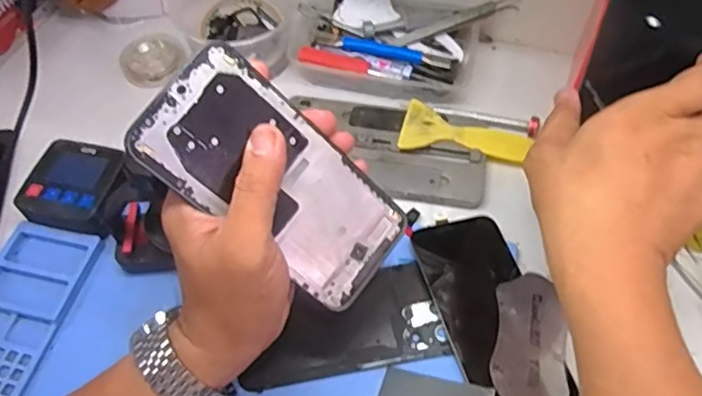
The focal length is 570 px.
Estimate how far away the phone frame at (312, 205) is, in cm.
31.4
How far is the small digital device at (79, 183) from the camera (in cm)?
45.7
